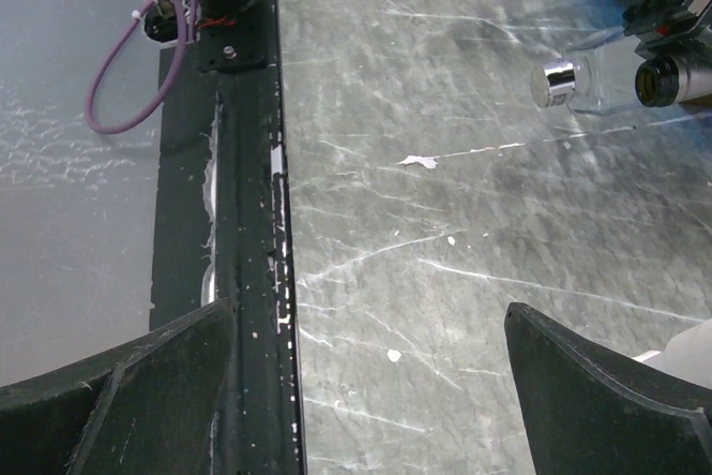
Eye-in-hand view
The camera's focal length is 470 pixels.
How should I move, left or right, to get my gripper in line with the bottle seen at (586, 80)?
Relative to the gripper, the bottle seen at (586, 80) is on the right.
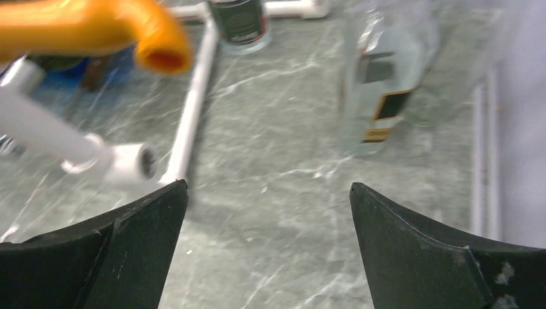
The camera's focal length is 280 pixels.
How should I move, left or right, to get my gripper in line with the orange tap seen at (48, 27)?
Relative to the gripper, the orange tap seen at (48, 27) is on the left.
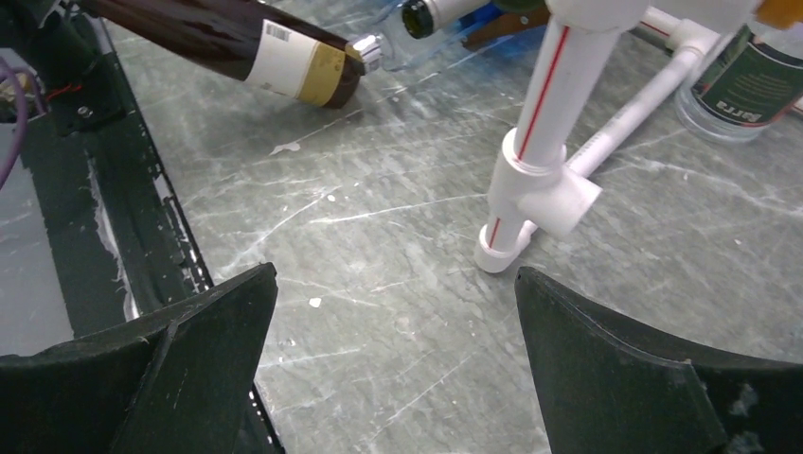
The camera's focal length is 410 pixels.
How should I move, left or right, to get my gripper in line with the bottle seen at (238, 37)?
Relative to the gripper, the bottle seen at (238, 37) is on the left.
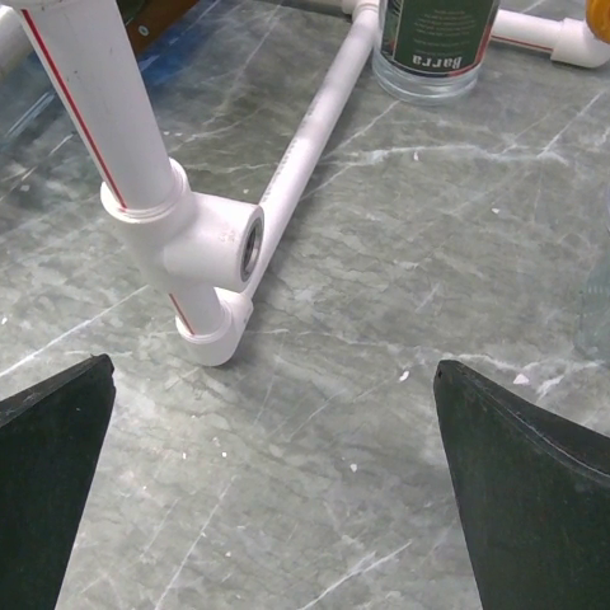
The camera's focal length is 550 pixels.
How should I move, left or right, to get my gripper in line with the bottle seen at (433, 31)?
Relative to the gripper, the bottle seen at (433, 31) is on the right.
